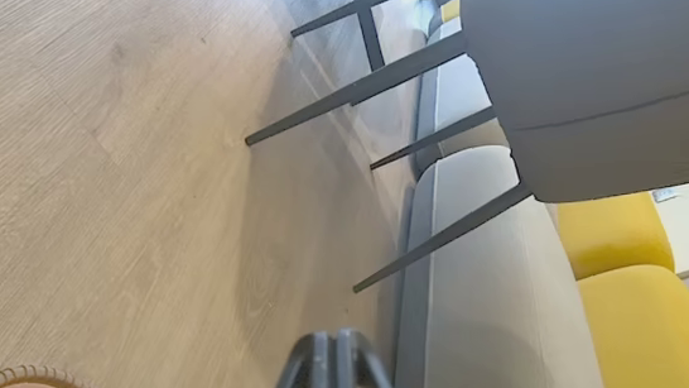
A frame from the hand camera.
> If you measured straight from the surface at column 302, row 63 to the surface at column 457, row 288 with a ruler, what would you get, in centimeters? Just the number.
64.4
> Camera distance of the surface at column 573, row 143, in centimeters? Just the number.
103.6
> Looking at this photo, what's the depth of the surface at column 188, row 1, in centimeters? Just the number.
114.8
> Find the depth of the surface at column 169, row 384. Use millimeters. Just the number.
725
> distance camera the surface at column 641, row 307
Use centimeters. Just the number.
186.4
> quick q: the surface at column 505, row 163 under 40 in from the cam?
No
